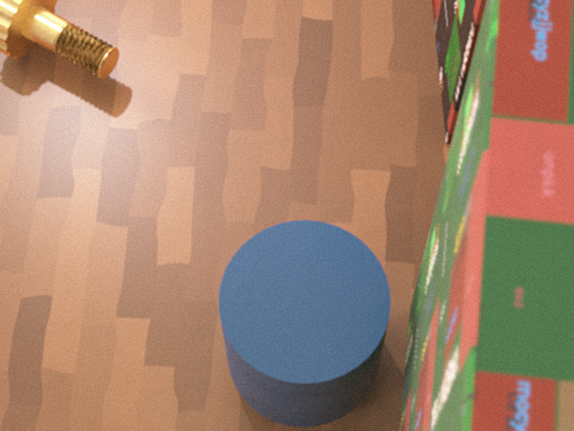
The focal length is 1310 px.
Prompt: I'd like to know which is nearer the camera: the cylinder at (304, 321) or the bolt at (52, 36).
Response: It's the cylinder.

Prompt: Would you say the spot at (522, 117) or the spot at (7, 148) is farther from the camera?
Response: Farther: the spot at (7, 148)

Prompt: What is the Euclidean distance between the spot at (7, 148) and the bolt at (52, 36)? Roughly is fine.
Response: Straight line: 4 centimetres.

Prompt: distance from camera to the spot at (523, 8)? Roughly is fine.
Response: Roughly 23 centimetres from the viewpoint.

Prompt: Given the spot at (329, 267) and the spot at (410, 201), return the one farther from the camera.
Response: I'd go with the spot at (410, 201).

